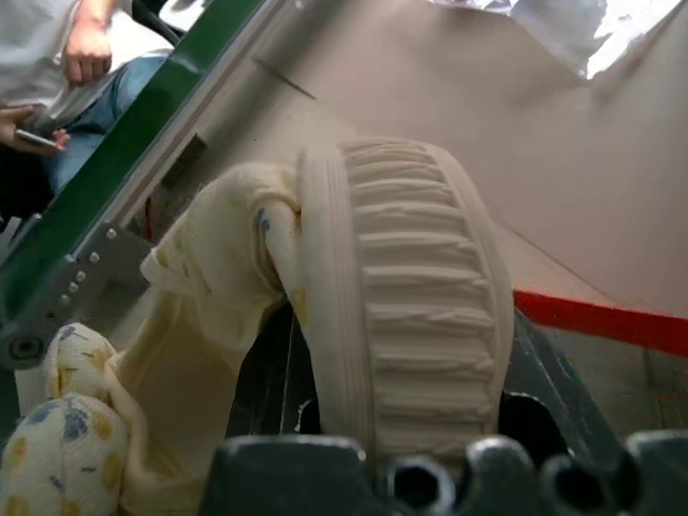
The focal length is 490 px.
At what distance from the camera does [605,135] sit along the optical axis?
0.235 m

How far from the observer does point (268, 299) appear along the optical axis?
0.080 metres

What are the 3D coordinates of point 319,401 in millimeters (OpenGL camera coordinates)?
(-3, -18, -62)

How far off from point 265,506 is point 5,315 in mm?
420

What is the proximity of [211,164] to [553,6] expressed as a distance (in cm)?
30.4

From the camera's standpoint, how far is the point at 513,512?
0.051 metres

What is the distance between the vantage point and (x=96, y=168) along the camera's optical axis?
1.373 feet

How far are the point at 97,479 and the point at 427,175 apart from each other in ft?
0.286

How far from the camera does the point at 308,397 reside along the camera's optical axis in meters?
0.062

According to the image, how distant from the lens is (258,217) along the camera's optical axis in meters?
0.071

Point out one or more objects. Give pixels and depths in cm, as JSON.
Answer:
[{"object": "ribbed sole", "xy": [412, 320], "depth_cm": 6.0}]

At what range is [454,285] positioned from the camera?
63 mm

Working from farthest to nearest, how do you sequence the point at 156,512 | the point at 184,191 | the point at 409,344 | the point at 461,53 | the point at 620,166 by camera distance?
the point at 184,191, the point at 461,53, the point at 620,166, the point at 156,512, the point at 409,344

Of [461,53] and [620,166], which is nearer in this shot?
[620,166]

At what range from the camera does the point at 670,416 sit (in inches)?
6.78

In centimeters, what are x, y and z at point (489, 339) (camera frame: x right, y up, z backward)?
(1.8, -1.0, -6.1)

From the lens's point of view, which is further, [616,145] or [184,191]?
[184,191]

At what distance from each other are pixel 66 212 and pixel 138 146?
0.273 ft
